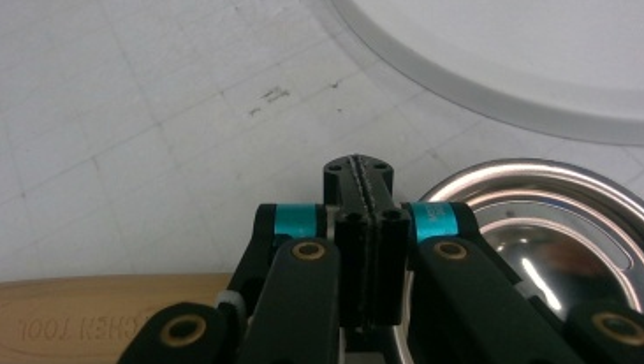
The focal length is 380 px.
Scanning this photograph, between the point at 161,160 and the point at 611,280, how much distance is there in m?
0.13

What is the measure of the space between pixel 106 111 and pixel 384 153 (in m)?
0.10

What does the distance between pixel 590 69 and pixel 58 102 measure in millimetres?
177

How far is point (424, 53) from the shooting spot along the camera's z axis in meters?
0.12

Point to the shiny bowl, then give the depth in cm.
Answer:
(549, 229), 9.1 cm

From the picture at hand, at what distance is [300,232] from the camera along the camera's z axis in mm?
80

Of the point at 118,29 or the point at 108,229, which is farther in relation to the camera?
the point at 118,29

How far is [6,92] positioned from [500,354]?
17.8 cm

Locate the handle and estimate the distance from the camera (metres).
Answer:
(74, 322), 0.084 metres

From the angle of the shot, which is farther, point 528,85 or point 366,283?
point 528,85

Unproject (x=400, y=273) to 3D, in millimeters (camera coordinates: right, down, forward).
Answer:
(15, 18, 76)

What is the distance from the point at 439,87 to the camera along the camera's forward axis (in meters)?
0.12

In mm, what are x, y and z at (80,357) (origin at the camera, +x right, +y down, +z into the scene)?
(-52, 38, 81)

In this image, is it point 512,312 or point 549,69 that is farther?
point 549,69

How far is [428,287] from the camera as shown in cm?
6.5

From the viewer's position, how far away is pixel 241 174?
119 mm

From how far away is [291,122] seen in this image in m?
0.13

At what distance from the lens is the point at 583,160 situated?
0.11 m

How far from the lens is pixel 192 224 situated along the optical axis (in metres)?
0.11
